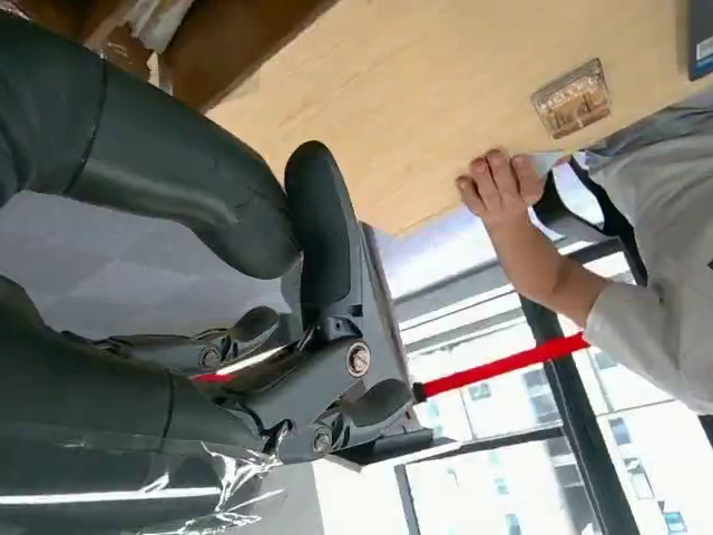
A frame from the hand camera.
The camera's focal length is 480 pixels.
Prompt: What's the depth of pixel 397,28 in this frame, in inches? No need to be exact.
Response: About 13 inches from the camera.

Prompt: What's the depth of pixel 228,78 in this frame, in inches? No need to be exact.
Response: About 6 inches from the camera.

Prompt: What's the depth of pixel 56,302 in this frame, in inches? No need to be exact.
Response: About 92 inches from the camera.

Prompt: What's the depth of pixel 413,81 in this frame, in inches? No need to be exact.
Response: About 15 inches from the camera.

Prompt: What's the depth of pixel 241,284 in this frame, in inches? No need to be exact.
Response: About 104 inches from the camera.

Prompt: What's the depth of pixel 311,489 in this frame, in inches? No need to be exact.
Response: About 114 inches from the camera.

